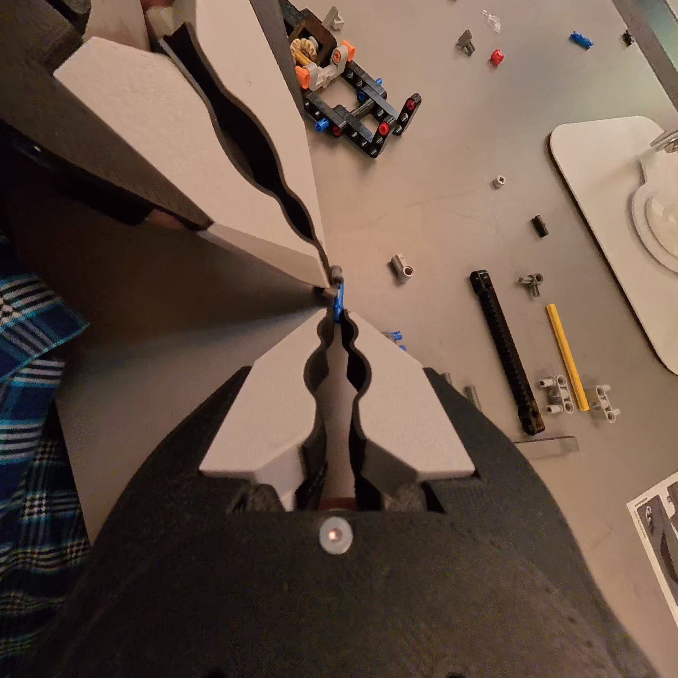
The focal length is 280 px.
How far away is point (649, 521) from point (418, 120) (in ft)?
1.003

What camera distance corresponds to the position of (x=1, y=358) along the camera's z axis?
74 millimetres

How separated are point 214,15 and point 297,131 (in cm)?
3.5

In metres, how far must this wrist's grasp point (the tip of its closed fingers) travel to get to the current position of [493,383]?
0.104

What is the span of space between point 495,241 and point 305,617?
223mm

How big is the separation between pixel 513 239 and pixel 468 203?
4.2 cm

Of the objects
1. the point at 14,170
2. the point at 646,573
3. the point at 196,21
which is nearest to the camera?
the point at 196,21

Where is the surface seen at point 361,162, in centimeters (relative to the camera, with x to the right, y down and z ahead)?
(1.5, -11.4, 18.4)

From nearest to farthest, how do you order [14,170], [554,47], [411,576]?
1. [411,576]
2. [14,170]
3. [554,47]

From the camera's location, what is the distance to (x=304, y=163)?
0.110 m

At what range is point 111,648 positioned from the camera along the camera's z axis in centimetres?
3.8

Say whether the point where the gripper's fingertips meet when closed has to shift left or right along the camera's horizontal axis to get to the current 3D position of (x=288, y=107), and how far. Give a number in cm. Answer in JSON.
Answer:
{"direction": "left", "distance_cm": 1.9}

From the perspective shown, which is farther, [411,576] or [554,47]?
[554,47]

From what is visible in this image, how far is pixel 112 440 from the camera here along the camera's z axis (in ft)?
0.388

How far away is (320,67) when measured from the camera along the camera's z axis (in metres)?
0.187

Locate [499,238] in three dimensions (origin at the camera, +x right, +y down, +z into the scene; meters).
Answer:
(0.113, -0.071, 0.200)

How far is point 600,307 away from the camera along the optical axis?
0.690ft

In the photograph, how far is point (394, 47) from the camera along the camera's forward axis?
215 millimetres

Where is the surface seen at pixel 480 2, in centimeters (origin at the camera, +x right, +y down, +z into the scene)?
(12.7, -30.3, 25.6)

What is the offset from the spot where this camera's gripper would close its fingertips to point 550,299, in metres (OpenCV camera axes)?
(0.148, -0.013, 0.047)

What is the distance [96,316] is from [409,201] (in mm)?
184

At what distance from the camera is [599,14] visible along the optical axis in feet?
1.014

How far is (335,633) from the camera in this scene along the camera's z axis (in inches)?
1.55

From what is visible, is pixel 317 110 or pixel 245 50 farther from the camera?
pixel 317 110

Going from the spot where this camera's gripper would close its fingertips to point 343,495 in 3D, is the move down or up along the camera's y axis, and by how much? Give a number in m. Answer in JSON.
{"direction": "down", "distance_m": 0.090}

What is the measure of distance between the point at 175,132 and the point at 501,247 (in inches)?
7.85
